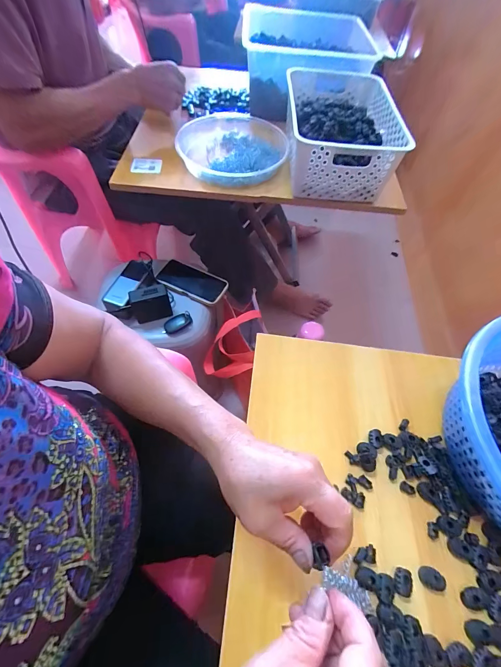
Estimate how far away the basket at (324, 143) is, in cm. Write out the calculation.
Endpoints: (350, 72), (350, 202)
Actual span ≈ 26.6 cm
Span in the image = 202 - 72 = 130 px
Focal length ≈ 300 px
Depth = focal length * actual span / span in the image = 300 * 26.6 / 130 = 61.4 cm
